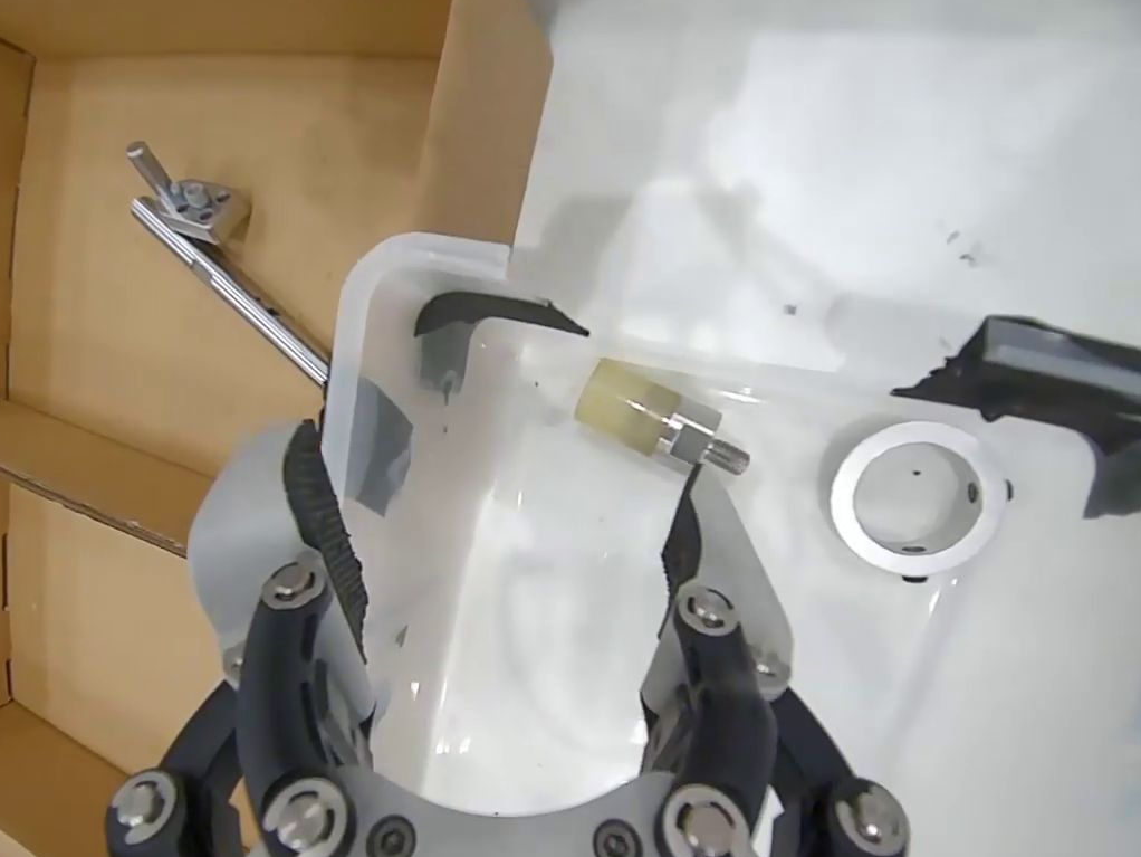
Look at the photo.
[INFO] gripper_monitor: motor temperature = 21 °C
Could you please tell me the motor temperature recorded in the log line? 21 °C
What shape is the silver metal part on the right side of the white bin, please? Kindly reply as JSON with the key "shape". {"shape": "ring"}
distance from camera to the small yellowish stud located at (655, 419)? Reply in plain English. Measured from the camera, the small yellowish stud located at (655, 419) is 7.1 inches away.
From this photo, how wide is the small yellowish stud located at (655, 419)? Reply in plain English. For the small yellowish stud located at (655, 419), the width is 0.9 inches.
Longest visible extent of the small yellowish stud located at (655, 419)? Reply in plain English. The maximum extent of the small yellowish stud located at (655, 419) is roughly 2.4 inches.
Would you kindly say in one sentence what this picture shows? The picture shows a robotic gripper above a white bin with a few mechanical parts in it, next to a cardboard box with more metal parts.
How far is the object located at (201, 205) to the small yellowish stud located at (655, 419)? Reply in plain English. The Euclidean distance from the object located at (201, 205) to the small yellowish stud located at (655, 419) measures 8.8 inches.
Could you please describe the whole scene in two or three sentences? A two-fingered gripper reaches over a white plastic bin holding a yellowish cylinder with a threaded metal end, a silver ring and some torn black pieces. To the left is a cardboard box containing a metal rod and a small metal block with a pin.
